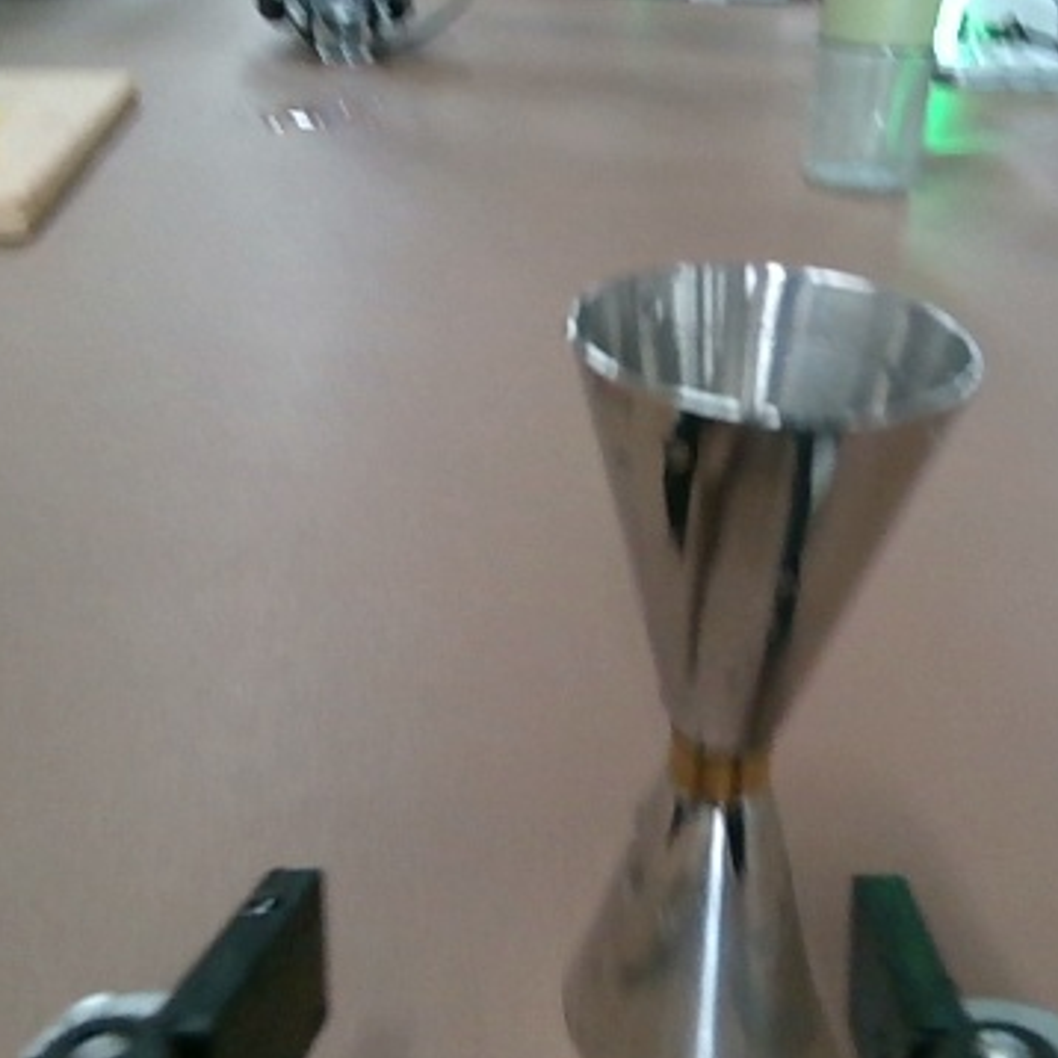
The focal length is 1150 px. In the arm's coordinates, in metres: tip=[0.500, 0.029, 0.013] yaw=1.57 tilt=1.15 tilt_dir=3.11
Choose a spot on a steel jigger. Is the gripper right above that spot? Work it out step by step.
Steel jigger: at (752, 645)
Going straight down, the gripper lands at: (588, 915)
Gap right in the image ≈ 0.019 m
Gap up in the image ≈ -0.001 m
Image right, in the arm's axes = (cos(yaw), sin(yaw)) = (cos(1.57), sin(1.57)) = (0.001, 1.000)
Image up, in the arm's axes = (-sin(yaw), cos(yaw)) = (-1.000, 0.001)
Move = gap right × image right + gap up × image up = 0.019 × (0.001, 1.000) + (-0.001) × (-1.000, 0.001) = (0.001, 0.019) m
Goal = tip + move = (0.500, 0.029) + (0.001, 0.019) = (0.501, 0.048) m
Distance to move = √(0.001² + 0.019²) = 0.019 m
Lined up (within 0.02 m)? 0.019 < 0.02, so yes
